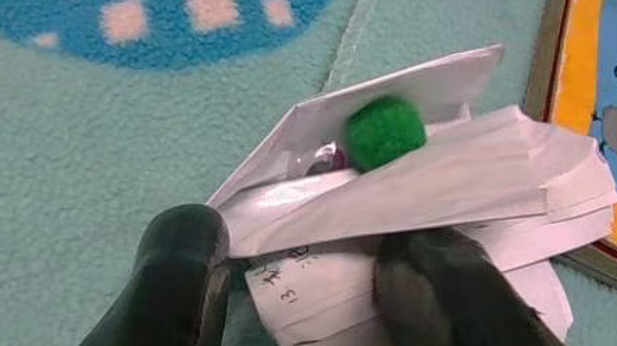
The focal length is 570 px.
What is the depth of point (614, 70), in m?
0.136
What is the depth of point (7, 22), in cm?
12.2
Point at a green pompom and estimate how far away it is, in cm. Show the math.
Position in the image: (385, 131)
Edges: (346, 148), (418, 112)
Span in the image = √((418 - 346)² + (148 - 112)²) = 80 px
True span ≈ 1.7 cm
Distance = focal length × true span / span in the image = 570 × 1.7 / 80 = 12.1 cm
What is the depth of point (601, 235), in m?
0.118
